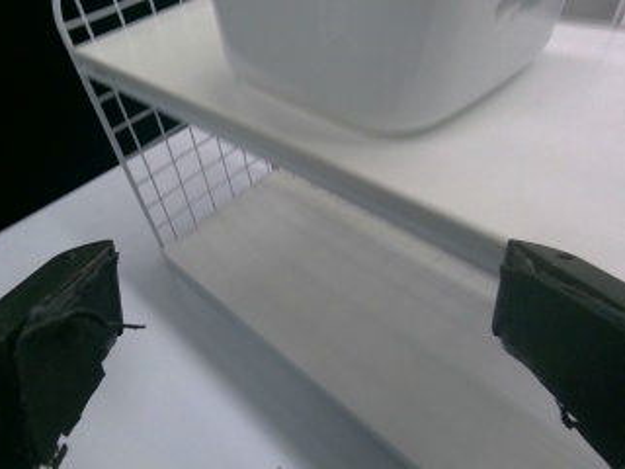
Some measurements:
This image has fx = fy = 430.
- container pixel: (385,49)
